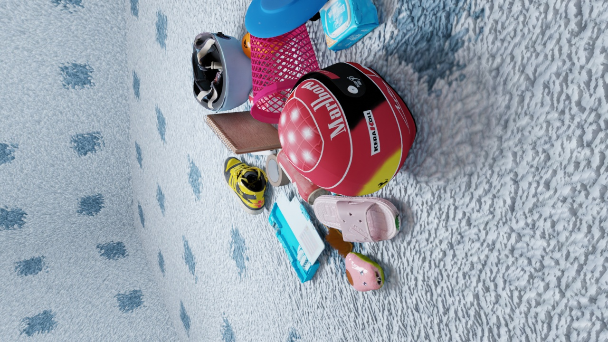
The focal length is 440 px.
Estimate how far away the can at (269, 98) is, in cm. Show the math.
Opposite edges: (253, 97), (287, 97)
True span ≈ 9.5 cm
Span in pixels = 287 - 253 = 34 px
Depth = focal length · true span / span in pixels = 440 · 9.5 / 34 = 122.9 cm
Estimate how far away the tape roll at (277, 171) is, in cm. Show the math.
Opposite edges: (268, 155), (284, 185)
True span ≈ 9.5 cm
Span in pixels = √((284 - 268)² + (185 - 155)²) = 34 px
Depth = focal length · true span / span in pixels = 440 · 9.5 / 34 = 122.9 cm
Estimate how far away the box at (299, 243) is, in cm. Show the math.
Opposite edges: (277, 196), (316, 270)
True span ≈ 22.7 cm
Span in pixels = √((316 - 277)² + (270 - 196)²) = 84 px
Depth = focal length · true span / span in pixels = 440 · 22.7 / 84 = 118.9 cm
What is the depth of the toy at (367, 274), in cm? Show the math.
Opposite edges: (345, 271), (383, 272)
True span ≈ 8.2 cm
Span in pixels = √((383 - 345)² + (272 - 271)²) = 38 px
Depth = focal length · true span / span in pixels = 440 · 8.2 / 38 = 94.9 cm
